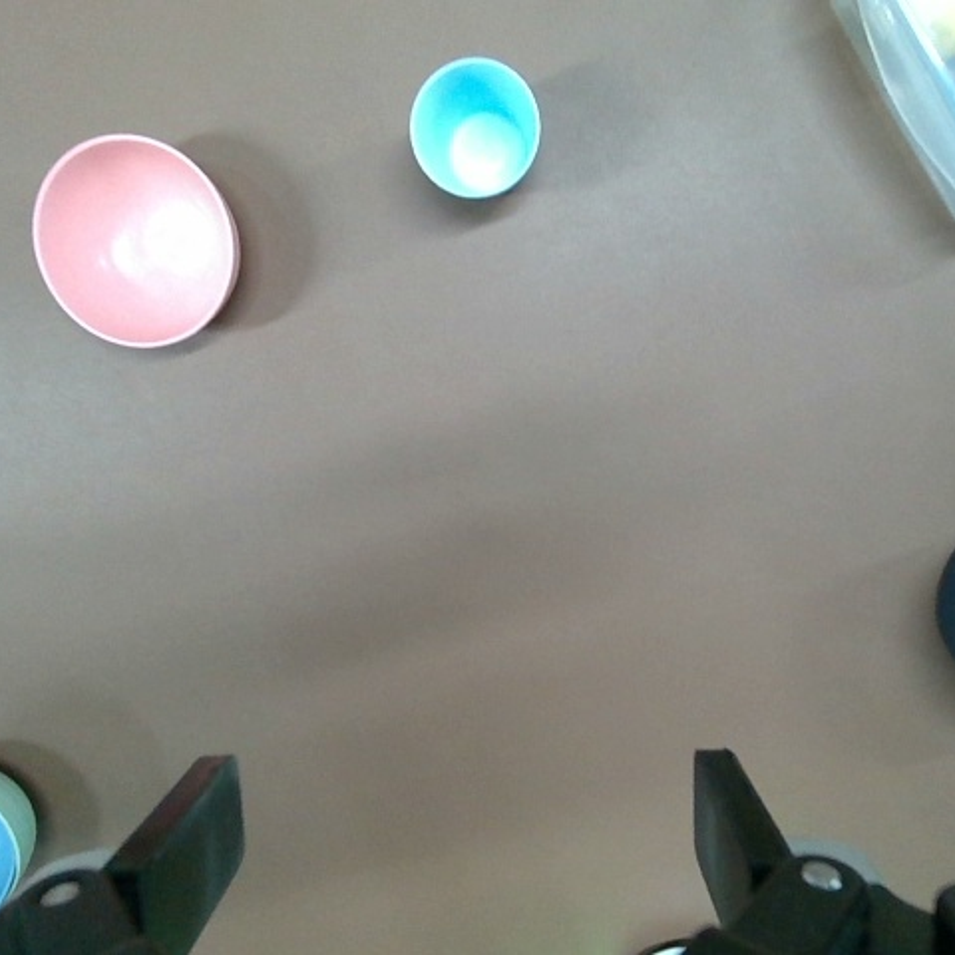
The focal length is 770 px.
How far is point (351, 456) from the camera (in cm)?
58.2
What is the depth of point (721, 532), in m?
0.58
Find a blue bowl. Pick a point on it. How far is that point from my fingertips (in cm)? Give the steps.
Where the fingertips would meet: pixel (471, 760), depth ≈ 16.4 cm
Blue bowl: pixel (474, 114), depth ≈ 51.5 cm
Ahead = object depth − fingertip depth = 51.5 − 16.4 = 35.1 cm
Right of the fingertips ≈ -2.1 cm
Down from the fingertips ≈ -30.6 cm
Distance = √(ahead² + right² + down²) = √(35.1² + (-2.1)² + (-30.6)²) = 46.6 cm
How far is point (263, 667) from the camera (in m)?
0.63
